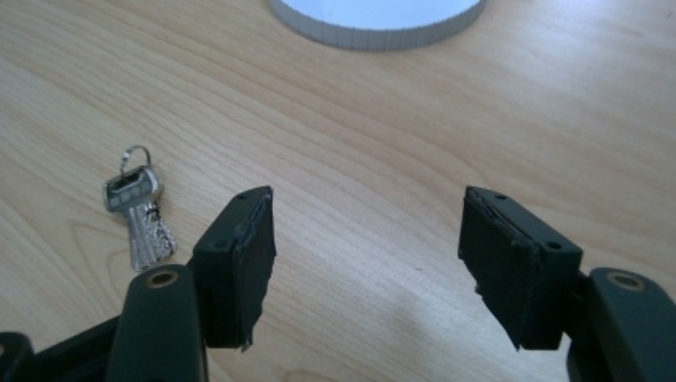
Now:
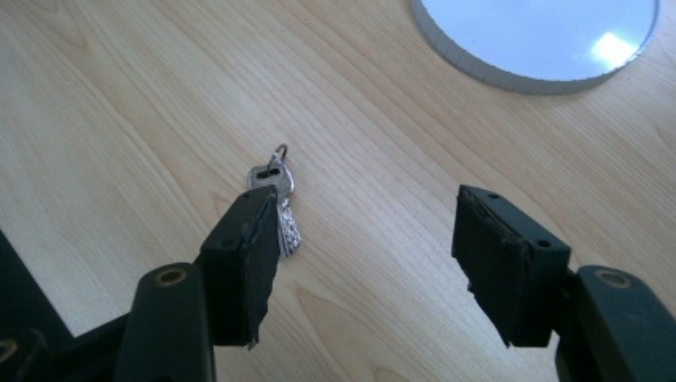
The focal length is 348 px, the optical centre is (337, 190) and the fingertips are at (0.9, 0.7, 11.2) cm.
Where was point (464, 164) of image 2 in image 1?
[348, 125]
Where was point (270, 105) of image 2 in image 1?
[133, 119]
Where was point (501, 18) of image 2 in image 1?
out of view
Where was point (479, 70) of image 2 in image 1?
[344, 38]
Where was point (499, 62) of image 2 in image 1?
[358, 23]
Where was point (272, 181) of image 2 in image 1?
[130, 187]
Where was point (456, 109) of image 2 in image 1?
[331, 78]
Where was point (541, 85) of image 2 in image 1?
[406, 36]
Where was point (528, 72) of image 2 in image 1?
[388, 24]
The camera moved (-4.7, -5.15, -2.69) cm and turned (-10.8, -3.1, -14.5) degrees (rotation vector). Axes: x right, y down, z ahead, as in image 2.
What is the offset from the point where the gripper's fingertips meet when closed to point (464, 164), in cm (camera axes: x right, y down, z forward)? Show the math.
Match in image 1: (348, 125)
Lens distortion: small
Corrected for the turn = (348, 125) rotated by (10.8, 3.1, 14.5) degrees = (393, 62)
Disparity in y = 62 - 164 = -102 px
Pixels from centre = 62 - 190 = -128 px
Depth = (focal length * move down - pixels from centre * move ahead) / disparity = (348 * (-5.15) - (-128) * (-2.69)) / (-102) = (-1792.2 - 344.32) / (-102) = -2136.52 / (-102) = 20.9 cm
Right of the camera = (x - centre x) * depth / focal length = (464 - 337) * 20.9 / 348 = 7.6 cm
Down from the camera = (y - centre y) * depth / focal length = (164 - 190) * 20.9 / 348 = -1.6 cm
From the fingertips = (right, down, depth) - fingertips = (7.6, -1.6, 20.9) - (0.9, 0.7, 11.2) = (6.7, -2.3, 9.7) cm
If I closed now, would that point be between the fingertips? no
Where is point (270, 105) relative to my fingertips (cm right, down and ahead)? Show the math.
Match in image 1: (133, 119)
Lens distortion: small
Corrected for the turn = (133, 119) rotated by (10.8, 3.1, 14.5) degrees = (177, 1)
Disparity in y = 1 - 105 = -104 px
Pixels from centre = 1 - 190 = -189 px
Depth = (focal length * move down - pixels from centre * move ahead) / disparity = (348 * (-5.15) - (-189) * (-2.69)) / (-104) = (-1792.2 - 508.41) / (-104) = -2300.61 / (-104) = 22.1 cm
Right of the camera = (x - centre x) * depth / focal length = (270 - 337) * 22.1 / 348 = -4.3 cm
Down from the camera = (y - centre y) * depth / focal length = (105 - 190) * 22.1 / 348 = -5.4 cm
From the fingertips = (right, down, depth) - fingertips = (-4.3, -5.4, 22.1) - (0.9, 0.7, 11.2) = (-5.2, -6.1, 10.9) cm
If I closed now, would that point be between the fingertips? no
